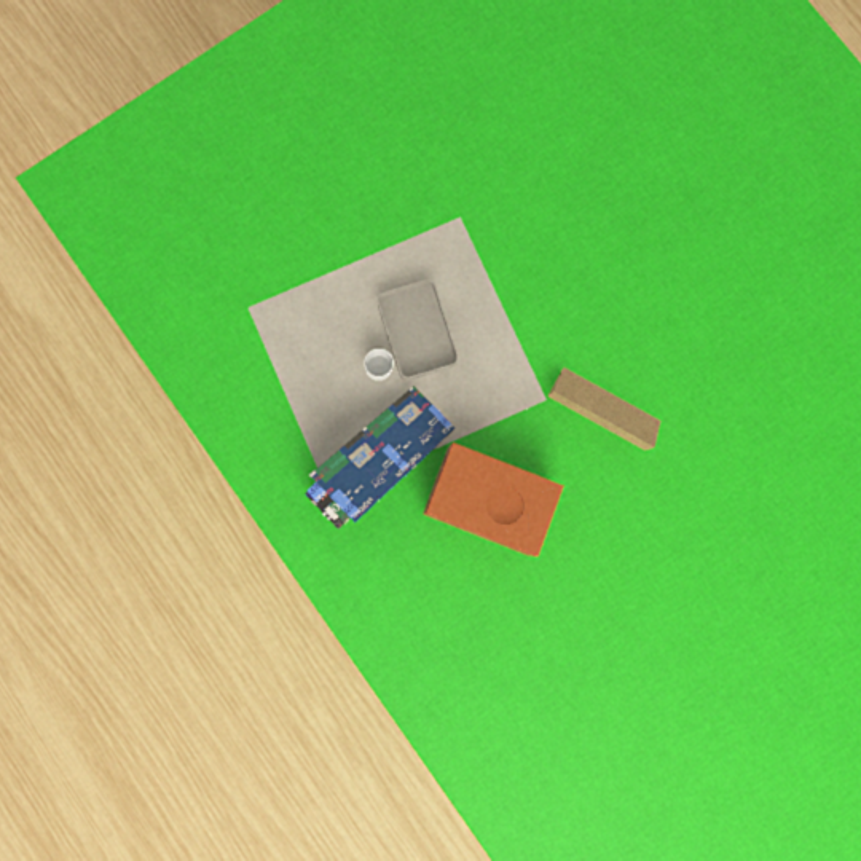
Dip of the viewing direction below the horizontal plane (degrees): 82
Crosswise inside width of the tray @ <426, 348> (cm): 7.4
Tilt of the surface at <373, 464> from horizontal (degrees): 27
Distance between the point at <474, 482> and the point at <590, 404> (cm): 18.6
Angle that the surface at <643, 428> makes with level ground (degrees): 39
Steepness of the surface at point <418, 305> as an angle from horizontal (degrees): 0
